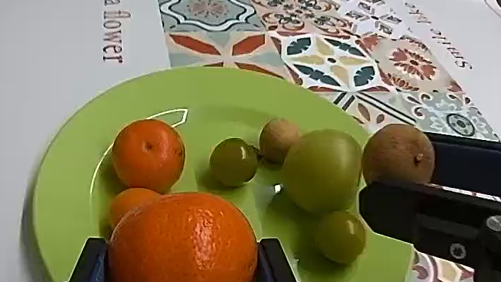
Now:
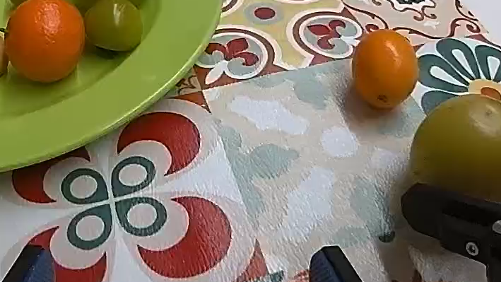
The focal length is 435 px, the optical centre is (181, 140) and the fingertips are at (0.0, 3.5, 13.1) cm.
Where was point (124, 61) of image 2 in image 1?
[347, 274]
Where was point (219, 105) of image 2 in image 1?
out of view
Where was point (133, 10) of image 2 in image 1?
[359, 230]
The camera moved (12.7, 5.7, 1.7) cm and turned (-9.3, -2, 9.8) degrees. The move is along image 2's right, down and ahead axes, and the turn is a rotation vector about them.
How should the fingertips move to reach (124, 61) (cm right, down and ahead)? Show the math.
Same point in image 1: (347, 274)
Lens distortion: large, but it mostly cancels out here
Corrected for the turn = (347, 274) rotated by (9.3, 2, -9.8) degrees = (373, 171)
Parallax in x = 373 - 124 = 249 px
Pixels from centre = 373 - 181 = 192 px
Depth = (focal length * move right - pixels from centre * move ahead) / parallax = (435 * 12.7 - 192 * 1.7) / 249 = (5524.5 - 326.4) / 249 = 5198.1 / 249 = 20.9 cm
Right of the camera = (x - centre x) * depth / focal length = (124 - 181) * 20.9 / 435 = -2.7 cm
Down from the camera = (y - centre y) * depth / focal length = (61 - 140) * 20.9 / 435 = -3.8 cm
Offset = (right, down, depth) - fingertips = (-2.7, -3.8, 20.9) - (0.0, 3.5, 13.1) = (-2.7, -7.3, 7.8) cm
Would closing now pinch that exact spot? no
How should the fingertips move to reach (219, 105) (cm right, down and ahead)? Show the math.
Same point in image 1: out of view, so can't triangulate
Depth ≈ 19.5 cm
Right of the camera = (x - centre x) * depth / focal length = (219 - 181) * 19.5 / 435 = 1.7 cm
Down from the camera = (y - centre y) * depth / focal length = (105 - 140) * 19.5 / 435 = -1.6 cm
Offset = (right, down, depth) - fingertips = (1.7, -1.6, 19.5) - (0.0, 3.5, 13.1) = (1.7, -5.1, 6.4) cm
Would closing now pinch that exact spot? no
